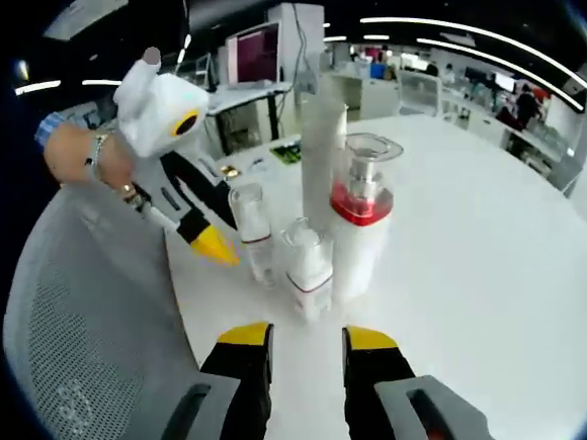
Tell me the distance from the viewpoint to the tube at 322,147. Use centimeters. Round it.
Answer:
About 15 centimeters
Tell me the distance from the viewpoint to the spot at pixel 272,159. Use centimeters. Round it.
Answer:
About 48 centimeters
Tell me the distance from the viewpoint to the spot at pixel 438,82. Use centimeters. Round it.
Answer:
About 117 centimeters
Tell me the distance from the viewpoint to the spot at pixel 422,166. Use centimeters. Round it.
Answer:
About 43 centimeters
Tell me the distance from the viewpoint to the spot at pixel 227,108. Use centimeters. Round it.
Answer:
About 52 centimeters
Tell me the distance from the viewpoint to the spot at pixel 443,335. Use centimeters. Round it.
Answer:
About 16 centimeters
